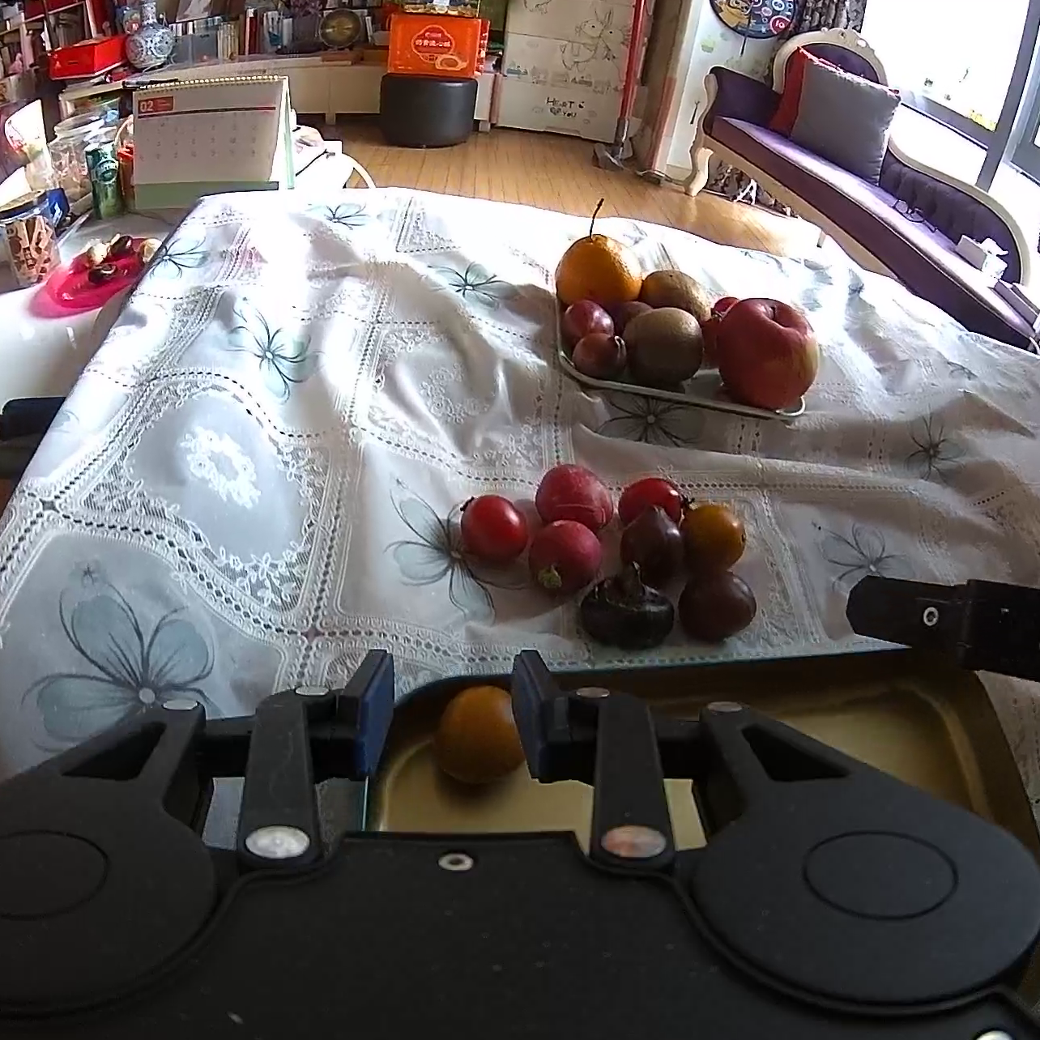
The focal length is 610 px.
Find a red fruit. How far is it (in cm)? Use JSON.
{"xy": [571, 494], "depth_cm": 31.8}
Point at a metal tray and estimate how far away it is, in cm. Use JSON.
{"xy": [899, 713], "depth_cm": 24.9}
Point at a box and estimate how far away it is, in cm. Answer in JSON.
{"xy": [427, 44], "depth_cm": 182.8}
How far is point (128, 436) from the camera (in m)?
0.266
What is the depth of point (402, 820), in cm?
21.3
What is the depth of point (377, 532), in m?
0.287
